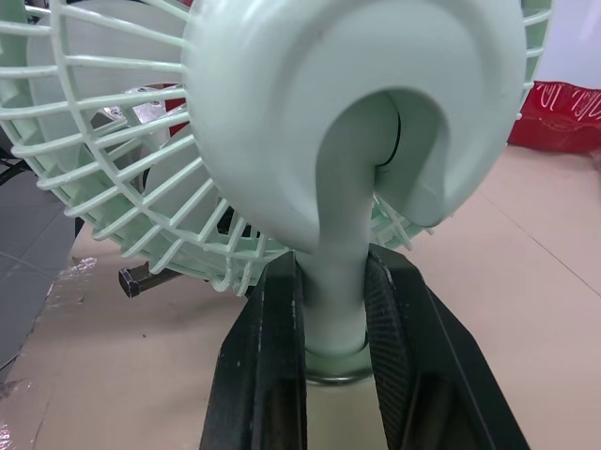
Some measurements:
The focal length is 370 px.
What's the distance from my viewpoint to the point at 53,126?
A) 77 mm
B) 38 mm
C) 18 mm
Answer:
A)
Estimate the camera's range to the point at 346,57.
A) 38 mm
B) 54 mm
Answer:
B)
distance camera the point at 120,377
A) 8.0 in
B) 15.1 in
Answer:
A)
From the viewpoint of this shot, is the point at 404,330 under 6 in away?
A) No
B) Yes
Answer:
B)
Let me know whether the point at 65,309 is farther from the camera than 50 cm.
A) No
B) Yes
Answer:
A)
